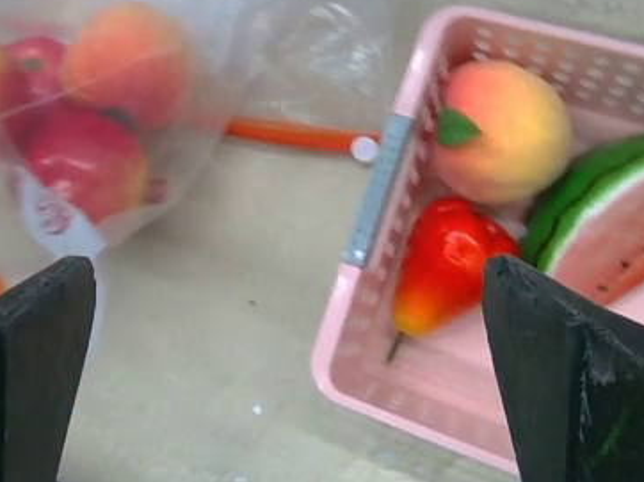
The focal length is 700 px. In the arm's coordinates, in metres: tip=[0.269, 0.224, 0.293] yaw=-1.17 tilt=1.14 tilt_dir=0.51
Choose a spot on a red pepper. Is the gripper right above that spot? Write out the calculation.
Red pepper: pixel (452, 241)
Where the gripper would land: (397, 325)
Offset right in the image ≈ 0.033 m
Offset up in the image ≈ 0.040 m
Image right, in the arm's axes = (cos(yaw), sin(yaw)) = (cos(-1.17), sin(-1.17)) = (0.390, -0.921)
Image up, in the arm's axes = (-sin(yaw), cos(yaw)) = (0.921, 0.390)
Move = offset right · image right + offset up · image up = 0.033 · (0.390, -0.921) + 0.040 · (0.921, 0.390) = (0.050, -0.015) m
New position = tip + move = (0.269, 0.224) + (0.050, -0.015) = (0.319, 0.209) m
Distance to move = √(0.050² + (-0.015)²) = 0.052 m
Lined up (within 0.02 m)? 0.052 ≥ 0.02, so no
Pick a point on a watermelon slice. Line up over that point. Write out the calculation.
Watermelon slice: pixel (643, 205)
Where the gripper would land: (397, 325)
Offset right in the image ≈ 0.126 m
Offset up in the image ≈ 0.054 m
Image right, in the arm's axes = (cos(yaw), sin(yaw)) = (cos(-1.17), sin(-1.17)) = (0.390, -0.921)
Image up, in the arm's axes = (-sin(yaw), cos(yaw)) = (0.921, 0.390)
Move = offset right · image right + offset up · image up = 0.126 · (0.390, -0.921) + 0.054 · (0.921, 0.390) = (0.099, -0.095) m
New position = tip + move = (0.269, 0.224) + (0.099, -0.095) = (0.368, 0.129) m
Distance to move = √(0.099² + (-0.095)²) = 0.137 m
Lined up already (within 0.02 m)? 0.137 ≥ 0.02, so no
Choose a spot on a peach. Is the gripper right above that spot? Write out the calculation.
Peach: pixel (504, 134)
Where the gripper would land: (397, 325)
Offset right in the image ≈ 0.061 m
Offset up in the image ≈ 0.088 m
Image right, in the arm's axes = (cos(yaw), sin(yaw)) = (cos(-1.17), sin(-1.17)) = (0.390, -0.921)
Image up, in the arm's axes = (-sin(yaw), cos(yaw)) = (0.921, 0.390)
Move = offset right · image right + offset up · image up = 0.061 · (0.390, -0.921) + 0.088 · (0.921, 0.390) = (0.105, -0.022) m
New position = tip + move = (0.269, 0.224) + (0.105, -0.022) = (0.374, 0.202) m
Distance to move = √(0.105² + (-0.022)²) = 0.107 m
Lined up (within 0.02 m)? 0.107 ≥ 0.02, so no
